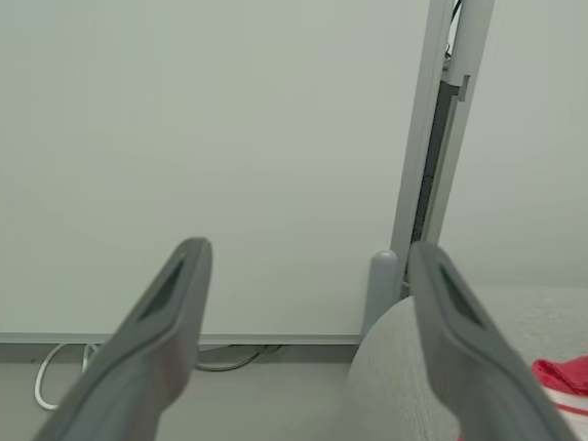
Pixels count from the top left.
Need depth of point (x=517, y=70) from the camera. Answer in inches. It's 24.4 in away.
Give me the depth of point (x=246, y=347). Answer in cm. About 89.0 cm from the camera.
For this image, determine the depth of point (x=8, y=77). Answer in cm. Maybe 60.4 cm.
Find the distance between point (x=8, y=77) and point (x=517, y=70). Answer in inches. Estimated: 24.5 in.
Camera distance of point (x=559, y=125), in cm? Estimated at 65.6 cm.
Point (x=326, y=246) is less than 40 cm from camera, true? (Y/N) N
